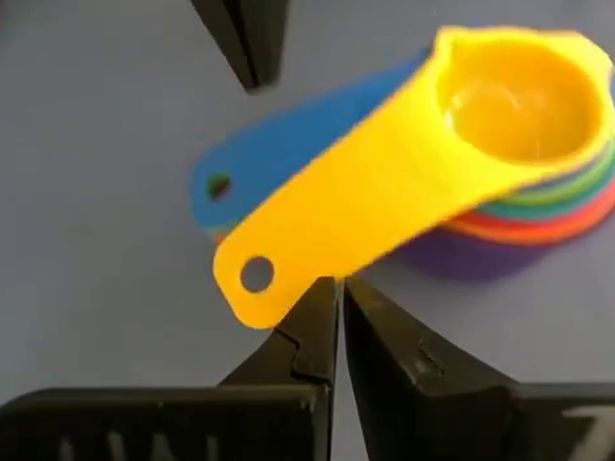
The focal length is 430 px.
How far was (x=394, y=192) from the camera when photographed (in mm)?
127

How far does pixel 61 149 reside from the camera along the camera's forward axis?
209 mm

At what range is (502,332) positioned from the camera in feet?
0.551

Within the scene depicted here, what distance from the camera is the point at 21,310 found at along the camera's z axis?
17.9cm

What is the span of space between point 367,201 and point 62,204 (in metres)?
0.149

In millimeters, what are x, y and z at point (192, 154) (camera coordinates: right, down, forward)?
(-55, -37, 205)

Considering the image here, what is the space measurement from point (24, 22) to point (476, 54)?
0.825ft

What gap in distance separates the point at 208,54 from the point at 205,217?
0.126 m

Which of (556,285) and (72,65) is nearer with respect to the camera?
(556,285)

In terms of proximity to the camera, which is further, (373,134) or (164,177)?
(164,177)

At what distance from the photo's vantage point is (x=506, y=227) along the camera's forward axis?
126mm

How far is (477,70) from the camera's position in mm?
139

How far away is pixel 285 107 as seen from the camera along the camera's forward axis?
0.214 m

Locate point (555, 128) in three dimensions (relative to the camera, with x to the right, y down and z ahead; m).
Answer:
(0.077, -0.032, 0.132)

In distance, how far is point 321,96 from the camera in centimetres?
21.6

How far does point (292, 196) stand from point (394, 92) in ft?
0.161

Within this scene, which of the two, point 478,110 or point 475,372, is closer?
point 475,372

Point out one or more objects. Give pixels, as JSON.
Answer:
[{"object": "nested measuring cups", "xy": [482, 138]}]
